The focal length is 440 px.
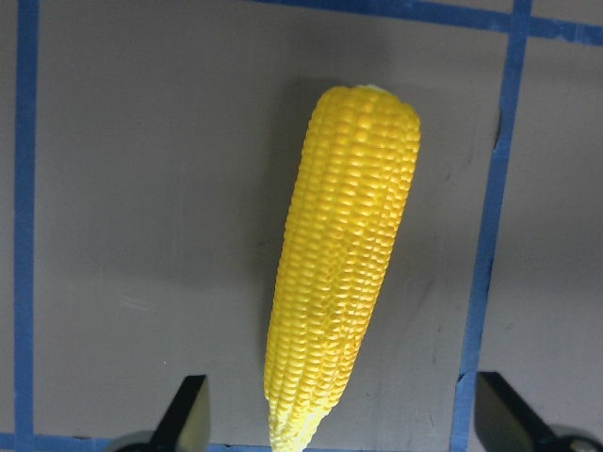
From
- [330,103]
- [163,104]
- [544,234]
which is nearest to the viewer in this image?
[330,103]

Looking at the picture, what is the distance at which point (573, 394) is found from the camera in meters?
0.247

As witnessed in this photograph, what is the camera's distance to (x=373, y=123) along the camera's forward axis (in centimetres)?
17.7

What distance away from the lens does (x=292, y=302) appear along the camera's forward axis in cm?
19.1

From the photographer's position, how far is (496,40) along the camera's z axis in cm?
21.8

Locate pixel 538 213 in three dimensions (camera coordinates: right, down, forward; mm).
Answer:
(124, -6, 232)

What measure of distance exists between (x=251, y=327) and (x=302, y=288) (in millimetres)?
58

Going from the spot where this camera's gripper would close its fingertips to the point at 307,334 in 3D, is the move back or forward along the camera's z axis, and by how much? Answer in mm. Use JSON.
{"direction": "forward", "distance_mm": 29}

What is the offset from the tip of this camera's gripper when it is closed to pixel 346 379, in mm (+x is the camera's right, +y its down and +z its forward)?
(7, 14, 45)

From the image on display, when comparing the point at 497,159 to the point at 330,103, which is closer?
the point at 330,103

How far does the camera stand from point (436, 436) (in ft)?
0.805

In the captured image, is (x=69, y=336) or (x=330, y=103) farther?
(x=69, y=336)

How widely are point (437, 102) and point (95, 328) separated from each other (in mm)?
210

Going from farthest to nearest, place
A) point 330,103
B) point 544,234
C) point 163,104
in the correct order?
point 544,234, point 163,104, point 330,103

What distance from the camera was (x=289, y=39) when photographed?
0.213m

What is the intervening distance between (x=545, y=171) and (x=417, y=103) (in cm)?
7.8

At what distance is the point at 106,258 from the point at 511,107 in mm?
220

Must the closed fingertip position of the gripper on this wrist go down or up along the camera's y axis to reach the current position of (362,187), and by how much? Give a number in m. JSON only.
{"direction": "up", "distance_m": 0.074}

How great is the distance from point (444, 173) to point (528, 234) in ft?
0.187

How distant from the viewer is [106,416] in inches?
9.13

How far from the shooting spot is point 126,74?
210 mm

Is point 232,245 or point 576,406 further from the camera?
point 576,406

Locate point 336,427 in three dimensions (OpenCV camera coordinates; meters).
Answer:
(0.017, 0.113, 0.242)

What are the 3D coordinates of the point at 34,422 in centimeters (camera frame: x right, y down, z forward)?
(-14.4, 10.5, 23.0)

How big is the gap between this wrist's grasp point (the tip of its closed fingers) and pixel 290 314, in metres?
0.041

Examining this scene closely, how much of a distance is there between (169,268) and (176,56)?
105mm

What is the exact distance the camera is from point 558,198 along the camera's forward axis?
0.231m
